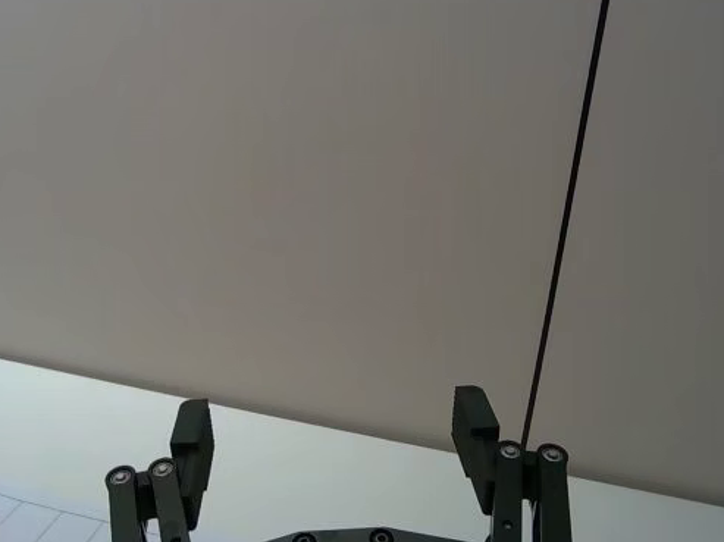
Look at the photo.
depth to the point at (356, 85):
37.3 centimetres
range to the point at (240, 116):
40.0 centimetres
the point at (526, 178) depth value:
36.8 centimetres
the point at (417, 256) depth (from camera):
40.6 centimetres
